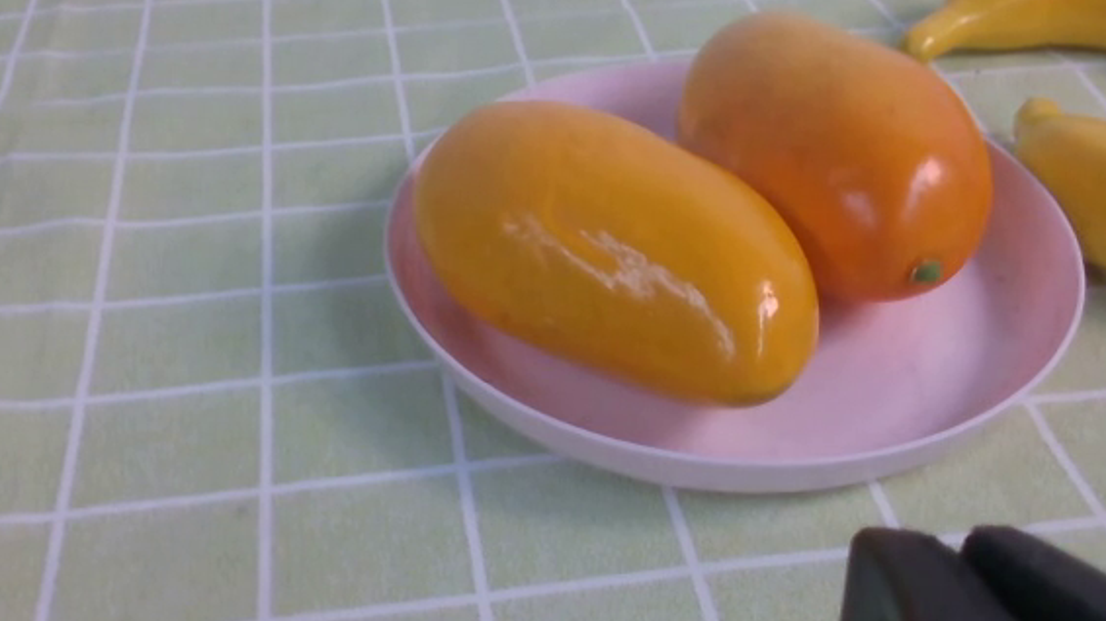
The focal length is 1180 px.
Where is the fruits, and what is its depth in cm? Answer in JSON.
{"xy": [612, 247], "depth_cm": 26.7}
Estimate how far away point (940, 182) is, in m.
0.28
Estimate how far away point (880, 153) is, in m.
0.28
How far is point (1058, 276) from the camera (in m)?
0.31
